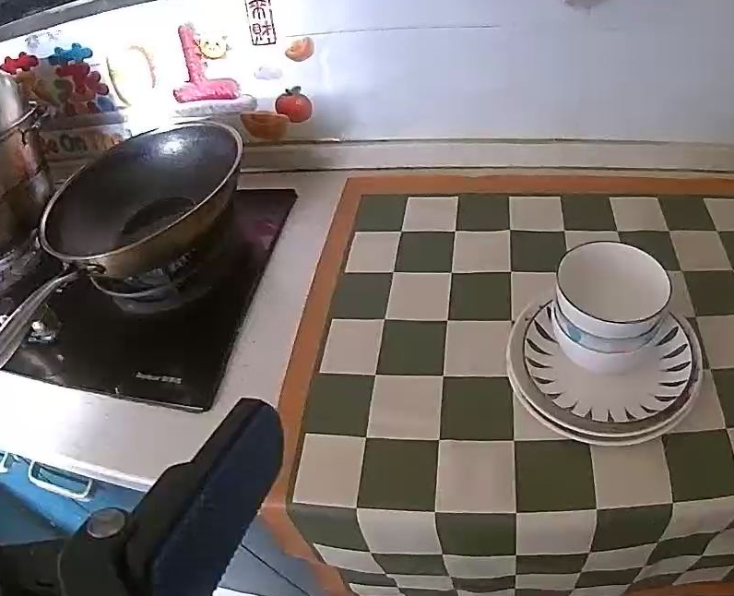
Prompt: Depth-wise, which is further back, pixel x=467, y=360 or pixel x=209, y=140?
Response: pixel x=209, y=140

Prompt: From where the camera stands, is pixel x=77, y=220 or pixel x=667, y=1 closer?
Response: pixel x=667, y=1

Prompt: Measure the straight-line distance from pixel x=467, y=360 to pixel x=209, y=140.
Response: 47.9 centimeters

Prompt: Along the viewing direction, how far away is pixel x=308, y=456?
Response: 56.4 centimeters

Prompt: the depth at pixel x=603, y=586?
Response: 60.2 centimeters

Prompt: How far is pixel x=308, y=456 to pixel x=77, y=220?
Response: 47.2 centimeters

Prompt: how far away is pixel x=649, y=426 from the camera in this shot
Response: 47.4 centimeters

